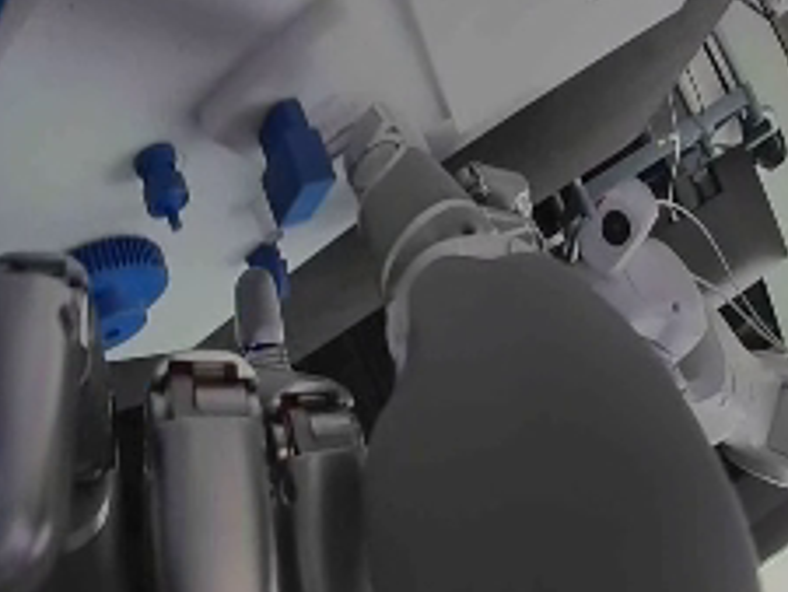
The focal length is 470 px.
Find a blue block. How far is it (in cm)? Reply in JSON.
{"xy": [299, 169], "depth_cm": 12.7}
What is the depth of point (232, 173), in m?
0.17
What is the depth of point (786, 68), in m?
2.04
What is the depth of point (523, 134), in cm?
33.7
